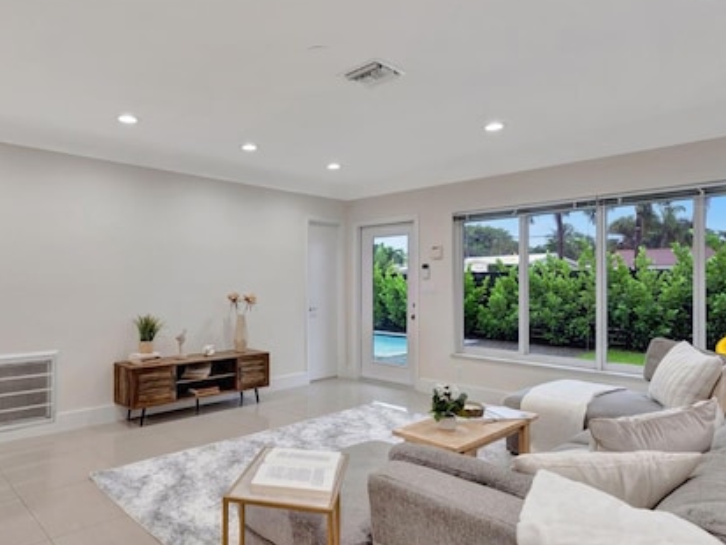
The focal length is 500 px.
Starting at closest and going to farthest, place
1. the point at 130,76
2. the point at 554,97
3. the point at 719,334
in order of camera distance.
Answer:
the point at 130,76 → the point at 554,97 → the point at 719,334

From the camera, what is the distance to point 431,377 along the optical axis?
19.8 ft

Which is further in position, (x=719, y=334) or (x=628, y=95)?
(x=719, y=334)

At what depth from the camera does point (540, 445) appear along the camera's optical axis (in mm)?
3848

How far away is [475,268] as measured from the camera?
232 inches

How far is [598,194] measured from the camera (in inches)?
198

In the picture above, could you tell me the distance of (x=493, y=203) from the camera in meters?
5.63

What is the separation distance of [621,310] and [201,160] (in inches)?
169

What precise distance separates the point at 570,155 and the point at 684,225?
1.12 meters

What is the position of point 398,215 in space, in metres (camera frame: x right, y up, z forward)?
(0.39, 0.70, 6.39)

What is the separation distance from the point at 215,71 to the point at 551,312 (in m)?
4.07

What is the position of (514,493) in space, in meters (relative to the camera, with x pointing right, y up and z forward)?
(0.41, -0.62, 1.44)

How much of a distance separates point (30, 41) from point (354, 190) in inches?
180

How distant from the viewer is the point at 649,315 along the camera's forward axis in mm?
4858

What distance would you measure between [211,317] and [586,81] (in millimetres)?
3947

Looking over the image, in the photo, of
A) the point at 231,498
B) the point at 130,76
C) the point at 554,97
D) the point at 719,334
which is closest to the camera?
the point at 231,498

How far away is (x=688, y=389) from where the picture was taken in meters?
3.42

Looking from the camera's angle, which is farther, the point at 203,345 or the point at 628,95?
the point at 203,345

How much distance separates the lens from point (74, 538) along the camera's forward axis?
7.69ft

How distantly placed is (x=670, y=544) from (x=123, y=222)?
4.65 m

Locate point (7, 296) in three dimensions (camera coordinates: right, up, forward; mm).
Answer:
(-2942, -194, 3746)

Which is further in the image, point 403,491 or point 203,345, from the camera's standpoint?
point 203,345

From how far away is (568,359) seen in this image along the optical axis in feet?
17.3
